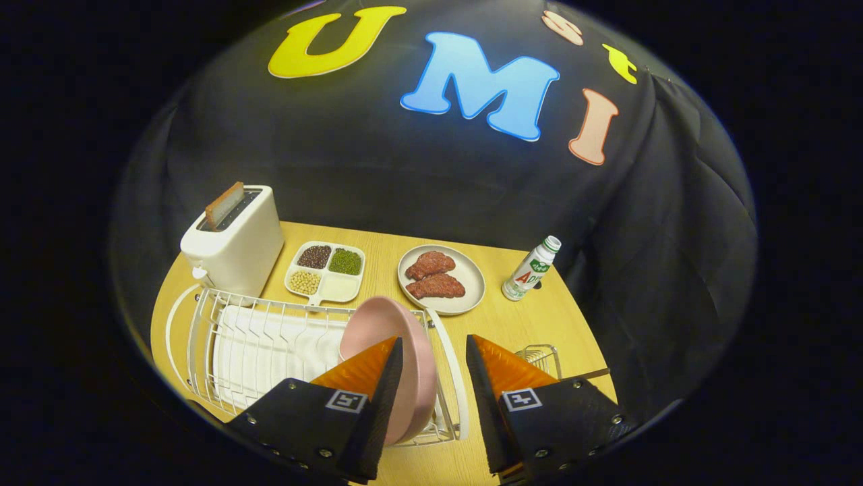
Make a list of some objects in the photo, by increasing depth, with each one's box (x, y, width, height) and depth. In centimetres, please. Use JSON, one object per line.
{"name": "white divided tray", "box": [284, 241, 82, 65], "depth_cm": 37.3}
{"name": "white green bottle", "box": [502, 236, 59, 65], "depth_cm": 42.0}
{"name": "brown meat patty", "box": [406, 273, 59, 26], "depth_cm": 44.4}
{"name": "white plate with meat", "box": [397, 244, 88, 71], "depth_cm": 45.6}
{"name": "brown meat patty", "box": [405, 251, 51, 30], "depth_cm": 48.2}

